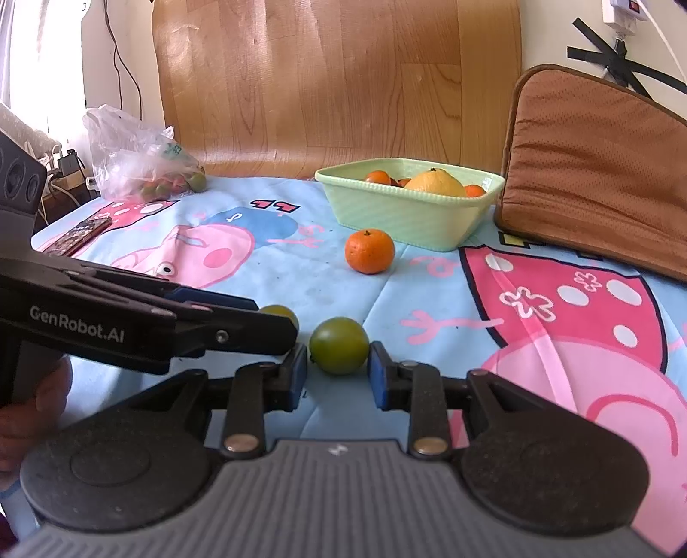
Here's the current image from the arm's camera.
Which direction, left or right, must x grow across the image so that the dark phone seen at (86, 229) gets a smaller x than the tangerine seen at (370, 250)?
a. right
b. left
a.
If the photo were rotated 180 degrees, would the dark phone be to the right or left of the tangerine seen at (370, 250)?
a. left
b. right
b.
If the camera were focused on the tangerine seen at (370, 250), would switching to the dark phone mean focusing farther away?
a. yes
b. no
a.
